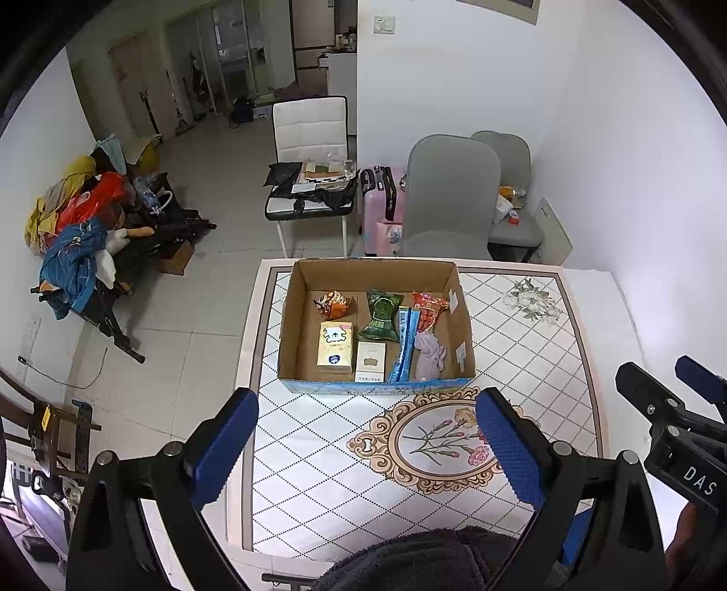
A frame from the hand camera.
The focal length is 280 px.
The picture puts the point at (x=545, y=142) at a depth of 3.4 feet.
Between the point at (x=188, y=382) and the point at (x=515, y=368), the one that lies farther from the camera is the point at (x=188, y=382).
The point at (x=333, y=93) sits 6.7 feet from the camera.
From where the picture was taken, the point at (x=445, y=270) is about 1.9 feet away.
